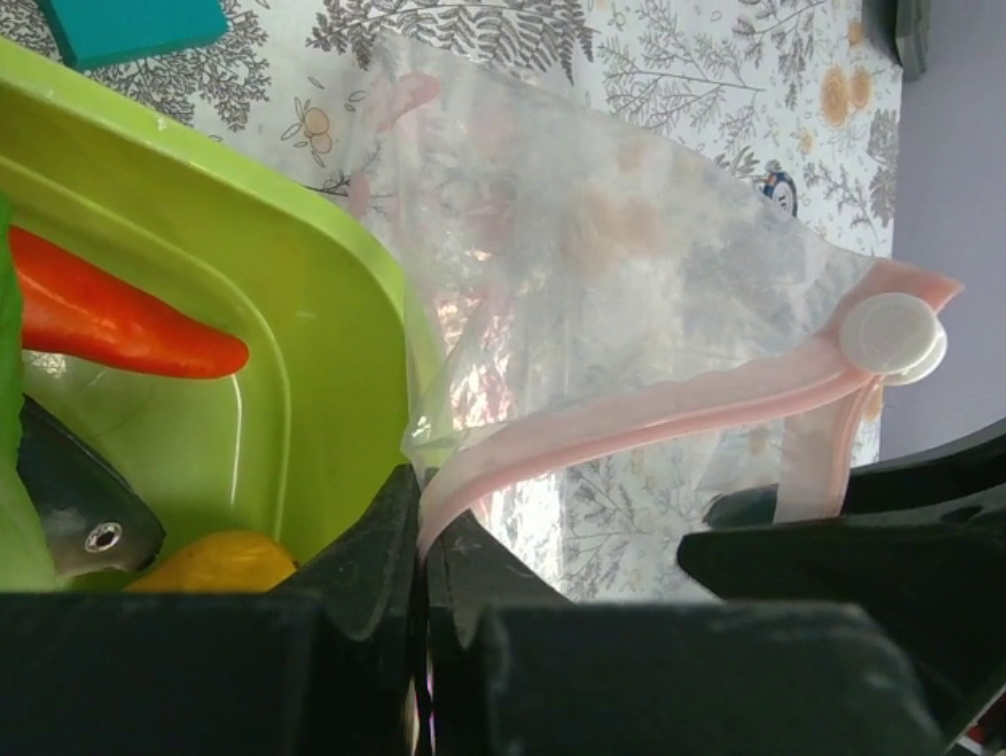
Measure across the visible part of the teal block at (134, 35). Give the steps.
Actual size ≈ 4.9 cm
Opposite edges: (55, 35), (220, 35)
Size in pixels = 220 - 55 = 165 px
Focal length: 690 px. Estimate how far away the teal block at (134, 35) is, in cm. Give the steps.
Distance from the camera = focal length × actual size / size in pixels = 690 × 4.9 / 165 = 20.5 cm
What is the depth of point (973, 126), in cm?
54.5
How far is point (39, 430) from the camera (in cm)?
17.6
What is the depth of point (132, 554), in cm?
19.9
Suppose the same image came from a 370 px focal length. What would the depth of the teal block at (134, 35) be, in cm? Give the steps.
Distance from the camera = focal length × actual size / size in pixels = 370 × 4.9 / 165 = 11.0 cm
